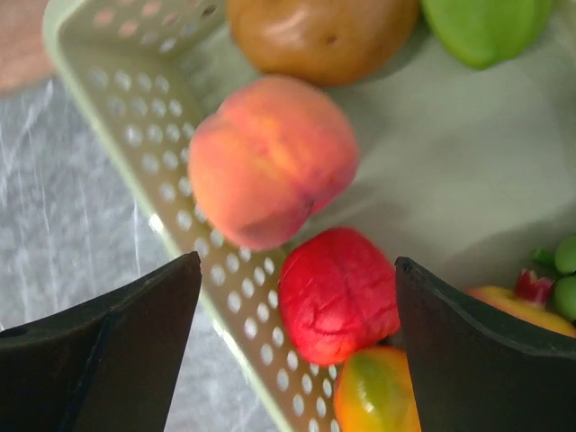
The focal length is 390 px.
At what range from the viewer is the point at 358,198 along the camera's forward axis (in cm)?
22.7

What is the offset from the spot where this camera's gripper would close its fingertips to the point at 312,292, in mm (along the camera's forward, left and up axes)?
(32, -9, -18)

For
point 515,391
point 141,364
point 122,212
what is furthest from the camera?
point 122,212

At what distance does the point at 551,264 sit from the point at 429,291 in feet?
0.40

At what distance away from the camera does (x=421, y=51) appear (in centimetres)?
20.1

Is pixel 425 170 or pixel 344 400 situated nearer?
pixel 344 400

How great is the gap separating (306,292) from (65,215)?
0.657 feet

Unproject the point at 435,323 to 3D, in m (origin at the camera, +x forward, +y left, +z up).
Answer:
(0.098, -0.038, -0.028)

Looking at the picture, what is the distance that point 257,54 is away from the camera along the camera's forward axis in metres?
0.18

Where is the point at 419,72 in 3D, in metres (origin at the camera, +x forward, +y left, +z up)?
(0.204, -0.070, 0.077)

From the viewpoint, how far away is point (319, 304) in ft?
0.59

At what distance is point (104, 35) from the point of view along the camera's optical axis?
18.0cm

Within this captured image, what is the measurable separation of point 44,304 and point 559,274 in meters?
0.35

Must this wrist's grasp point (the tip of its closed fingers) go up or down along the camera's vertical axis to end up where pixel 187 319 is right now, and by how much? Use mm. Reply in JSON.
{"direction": "down", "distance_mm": 18}

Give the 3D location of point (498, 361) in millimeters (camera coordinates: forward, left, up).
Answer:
(65, -36, -25)

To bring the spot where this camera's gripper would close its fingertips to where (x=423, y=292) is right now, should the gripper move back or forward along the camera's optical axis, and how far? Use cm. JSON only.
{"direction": "back", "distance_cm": 4.0}

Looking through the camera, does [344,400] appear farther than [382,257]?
No

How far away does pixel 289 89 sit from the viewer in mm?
166

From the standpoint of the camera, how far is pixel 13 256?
308 mm

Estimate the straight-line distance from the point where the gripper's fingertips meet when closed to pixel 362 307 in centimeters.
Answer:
4.6

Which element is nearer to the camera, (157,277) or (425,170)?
(157,277)

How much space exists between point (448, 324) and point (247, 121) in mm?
112

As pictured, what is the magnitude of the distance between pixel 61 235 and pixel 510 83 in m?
0.31

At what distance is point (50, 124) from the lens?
273 millimetres

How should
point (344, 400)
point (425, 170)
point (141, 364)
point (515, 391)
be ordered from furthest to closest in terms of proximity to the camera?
point (425, 170), point (344, 400), point (141, 364), point (515, 391)

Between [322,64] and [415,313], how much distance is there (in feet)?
0.37

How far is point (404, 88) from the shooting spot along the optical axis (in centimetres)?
20.7
